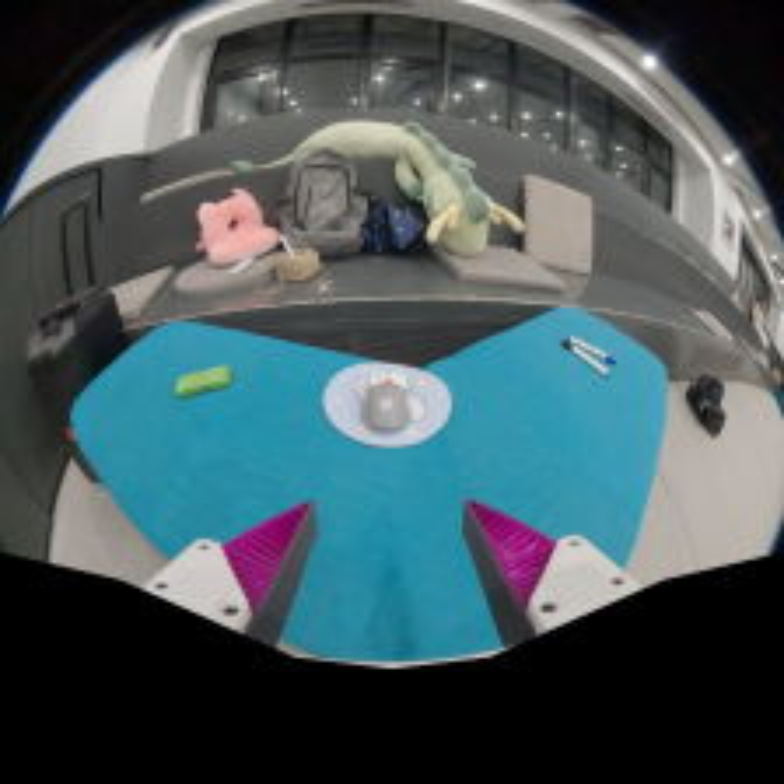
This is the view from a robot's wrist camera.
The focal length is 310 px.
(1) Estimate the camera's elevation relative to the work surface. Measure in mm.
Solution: 326
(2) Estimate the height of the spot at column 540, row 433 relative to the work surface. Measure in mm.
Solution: 0
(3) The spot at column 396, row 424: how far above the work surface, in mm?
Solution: 20
